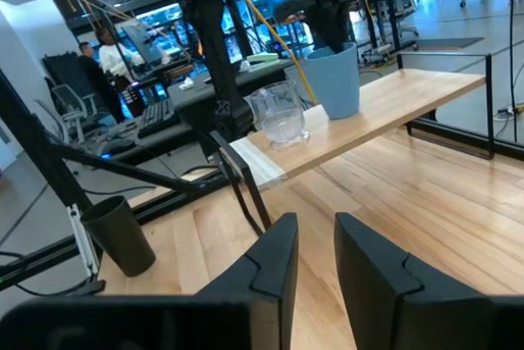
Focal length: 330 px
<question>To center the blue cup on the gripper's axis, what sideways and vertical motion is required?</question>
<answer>Right by 46 mm / up by 23 mm.</answer>
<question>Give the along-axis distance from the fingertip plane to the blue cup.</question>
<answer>403 mm.</answer>
